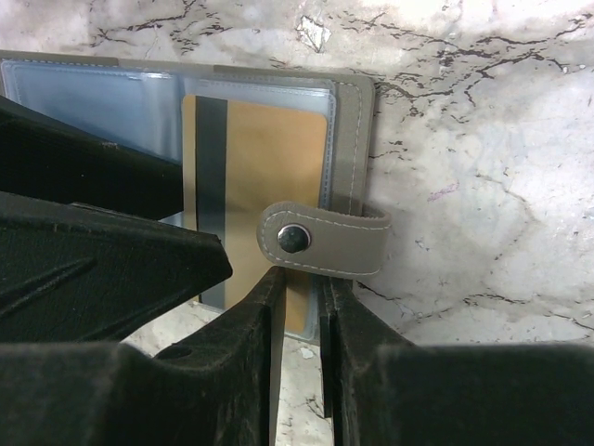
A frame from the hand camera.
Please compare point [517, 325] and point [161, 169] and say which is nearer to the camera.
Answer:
Point [517, 325], by the look of it.
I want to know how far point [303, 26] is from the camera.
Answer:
It's 5.1 inches away.
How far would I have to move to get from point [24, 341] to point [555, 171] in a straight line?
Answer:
Somewhere around 5.8 inches.
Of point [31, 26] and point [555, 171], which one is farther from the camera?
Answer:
I think point [31, 26].
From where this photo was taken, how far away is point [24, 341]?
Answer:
3.9 inches, roughly.
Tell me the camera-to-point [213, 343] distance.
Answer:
3.1 inches or so.
